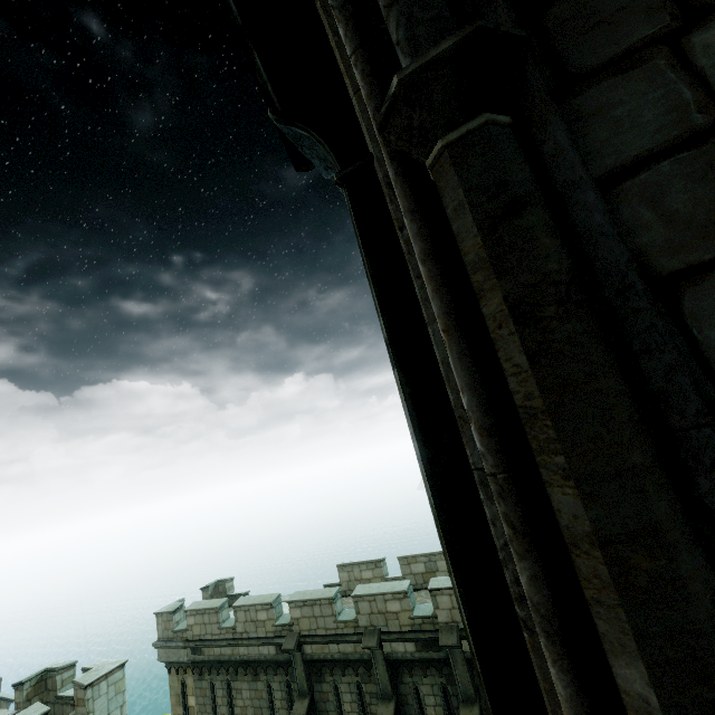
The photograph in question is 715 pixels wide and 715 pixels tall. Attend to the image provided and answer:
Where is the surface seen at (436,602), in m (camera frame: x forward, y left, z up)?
(12.01, -2.65, -8.24)

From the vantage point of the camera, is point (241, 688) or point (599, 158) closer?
point (599, 158)

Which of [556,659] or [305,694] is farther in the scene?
[305,694]

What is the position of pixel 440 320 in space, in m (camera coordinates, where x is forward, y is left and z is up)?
(0.91, -0.21, 0.10)

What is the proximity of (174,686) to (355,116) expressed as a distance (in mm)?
23774

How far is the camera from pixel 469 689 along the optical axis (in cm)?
1117

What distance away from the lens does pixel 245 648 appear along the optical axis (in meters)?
14.9

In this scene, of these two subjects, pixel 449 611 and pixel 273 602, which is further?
pixel 273 602

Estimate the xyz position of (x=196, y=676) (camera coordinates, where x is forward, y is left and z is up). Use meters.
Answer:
(16.09, 7.27, -14.36)

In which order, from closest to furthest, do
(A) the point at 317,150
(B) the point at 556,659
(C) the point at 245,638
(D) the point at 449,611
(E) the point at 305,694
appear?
(B) the point at 556,659 < (A) the point at 317,150 < (D) the point at 449,611 < (E) the point at 305,694 < (C) the point at 245,638

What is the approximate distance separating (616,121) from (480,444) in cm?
93

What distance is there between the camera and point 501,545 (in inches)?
35.7

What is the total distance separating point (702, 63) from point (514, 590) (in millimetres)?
1386

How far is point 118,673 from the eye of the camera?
1140 cm

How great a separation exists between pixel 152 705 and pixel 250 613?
73.9 meters

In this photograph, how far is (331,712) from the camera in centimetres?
1324

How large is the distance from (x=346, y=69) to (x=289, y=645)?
17.5m

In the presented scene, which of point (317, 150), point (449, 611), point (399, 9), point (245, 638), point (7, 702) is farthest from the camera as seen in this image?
point (7, 702)

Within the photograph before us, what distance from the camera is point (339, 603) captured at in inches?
543

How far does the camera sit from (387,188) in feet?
3.92

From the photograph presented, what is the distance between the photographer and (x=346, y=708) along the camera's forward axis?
13.0m

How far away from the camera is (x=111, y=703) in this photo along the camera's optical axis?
1099cm

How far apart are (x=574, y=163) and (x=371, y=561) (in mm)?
18626
